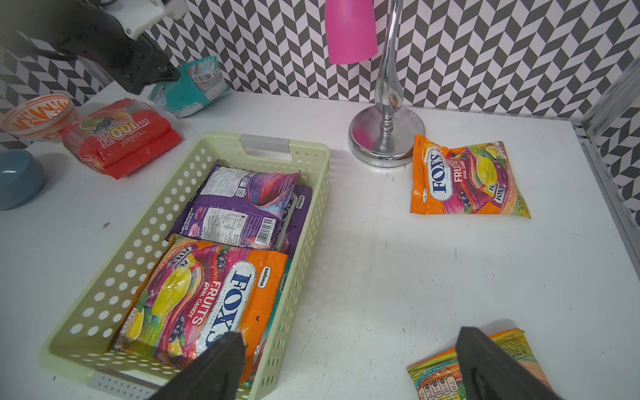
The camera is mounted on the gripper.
Would a 60 cm advance of the TCP along its approach vector fall short of the chrome stand near x=385, y=127?

No

Would a 50 cm advance of the TCP along its approach vector fall short of the orange bag near x=463, y=179?

No

Would a 50 cm advance of the TCP along its approach vector fall short of the purple bag near x=234, y=211?

No

How far left/right must the TCP travel to sit in line with the orange bag near x=463, y=179? Give it in centimeters. Answer in a sentence.

The lateral move that lines the hand up with the orange bag near x=463, y=179 is 19.4 cm to the right.

Along the gripper frame's vertical axis, how far is the chrome stand near x=385, y=127 from where the gripper points? Give it in centimeters. Answer in a sentence.

In the end effector's frame, the chrome stand near x=385, y=127's up/down displacement from the approach line is 2.7 cm up.

Is the purple bag near x=234, y=211 left or right of the gripper, and by how much? Give it in centimeters. Answer in a sentence.

I need to move sideways to line up with the purple bag near x=234, y=211, and the move is 14.9 cm to the left.

